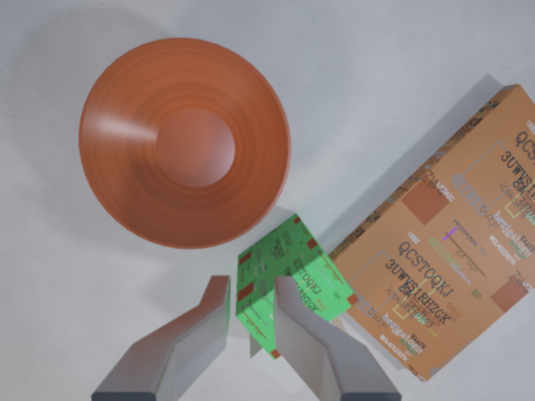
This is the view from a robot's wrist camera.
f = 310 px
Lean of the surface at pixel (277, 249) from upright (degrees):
0
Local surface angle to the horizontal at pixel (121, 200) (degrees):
45
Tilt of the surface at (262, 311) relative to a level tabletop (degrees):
0
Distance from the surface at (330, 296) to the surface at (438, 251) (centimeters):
15
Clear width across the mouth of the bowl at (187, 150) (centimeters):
15
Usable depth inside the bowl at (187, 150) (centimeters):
4
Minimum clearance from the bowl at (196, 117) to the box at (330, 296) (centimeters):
2
